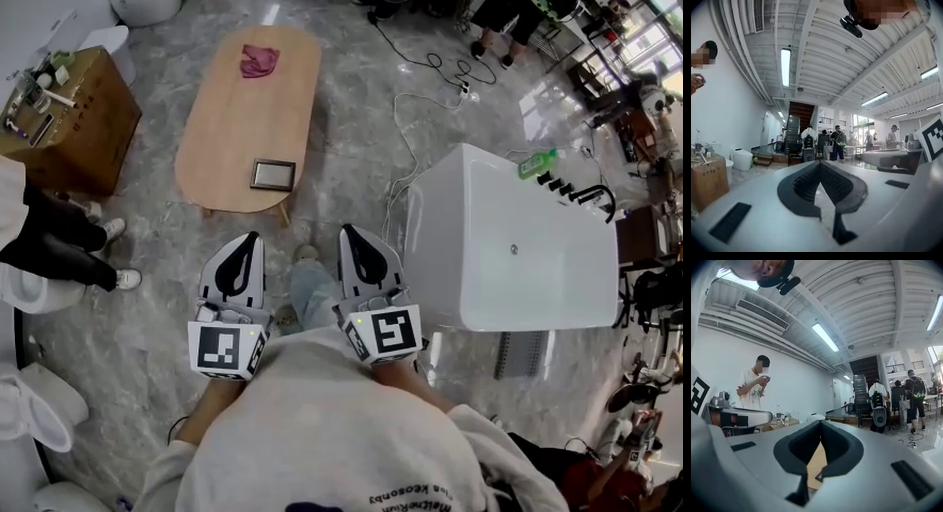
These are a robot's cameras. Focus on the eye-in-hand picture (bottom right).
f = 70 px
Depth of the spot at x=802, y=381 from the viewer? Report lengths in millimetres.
about 2555 mm

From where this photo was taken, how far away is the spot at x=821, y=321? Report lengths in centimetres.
about 144.7 cm

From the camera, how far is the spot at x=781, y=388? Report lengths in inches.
about 76.0 in

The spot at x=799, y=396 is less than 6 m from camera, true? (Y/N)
Y

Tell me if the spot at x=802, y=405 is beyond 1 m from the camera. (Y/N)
Y

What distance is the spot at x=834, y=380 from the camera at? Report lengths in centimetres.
about 466.5 cm

